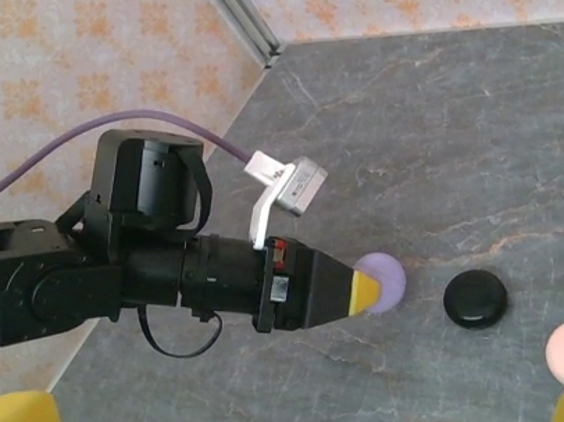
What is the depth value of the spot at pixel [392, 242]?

51 centimetres

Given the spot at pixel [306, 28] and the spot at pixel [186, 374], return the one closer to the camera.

the spot at pixel [186, 374]

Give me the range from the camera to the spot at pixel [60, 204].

74 centimetres

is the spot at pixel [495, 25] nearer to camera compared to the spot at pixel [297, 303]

no

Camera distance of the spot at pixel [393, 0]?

70 centimetres

